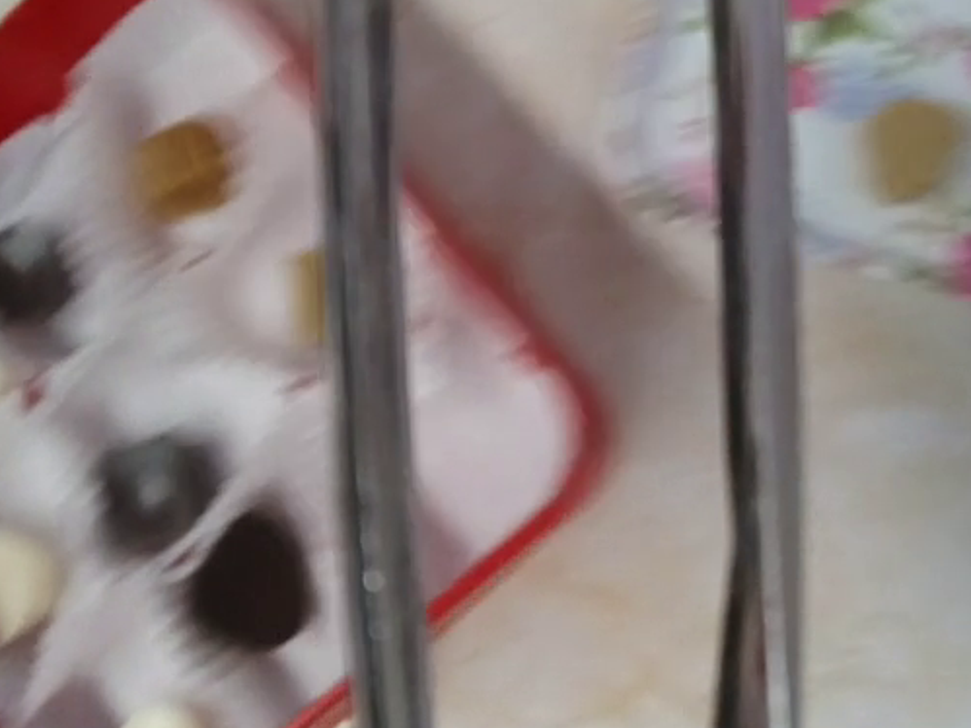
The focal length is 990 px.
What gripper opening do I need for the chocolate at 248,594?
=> About 3.0 centimetres.
